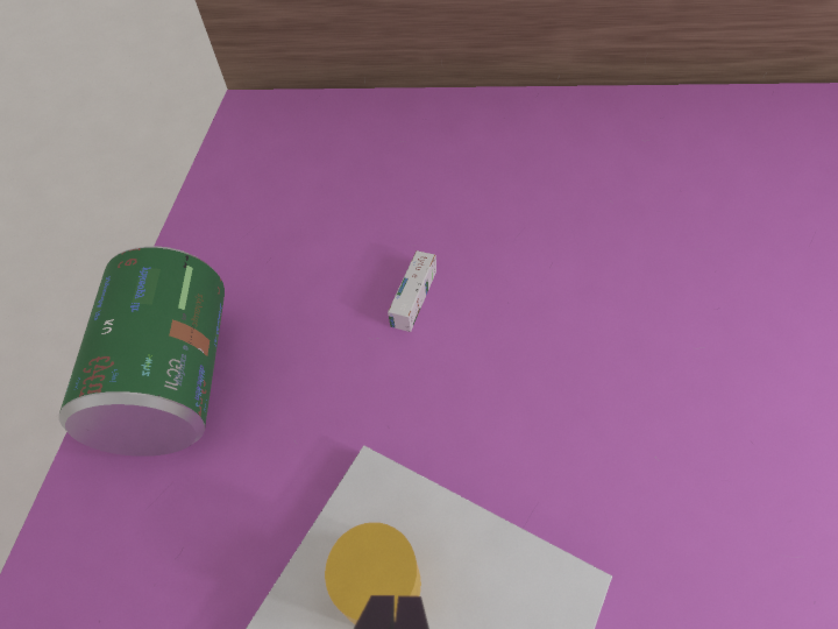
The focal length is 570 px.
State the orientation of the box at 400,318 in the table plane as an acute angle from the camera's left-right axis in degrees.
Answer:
71
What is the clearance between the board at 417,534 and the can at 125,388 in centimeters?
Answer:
8
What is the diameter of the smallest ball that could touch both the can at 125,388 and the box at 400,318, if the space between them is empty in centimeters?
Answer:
11
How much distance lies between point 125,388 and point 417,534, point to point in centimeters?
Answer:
17
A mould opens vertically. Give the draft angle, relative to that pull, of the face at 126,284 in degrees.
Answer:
85
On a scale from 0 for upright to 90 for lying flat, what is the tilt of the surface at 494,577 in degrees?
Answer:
90
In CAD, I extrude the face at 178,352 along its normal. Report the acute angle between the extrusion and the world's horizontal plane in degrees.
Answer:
38
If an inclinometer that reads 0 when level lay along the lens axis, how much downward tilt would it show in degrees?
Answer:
54
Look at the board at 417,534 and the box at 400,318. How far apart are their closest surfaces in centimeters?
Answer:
9
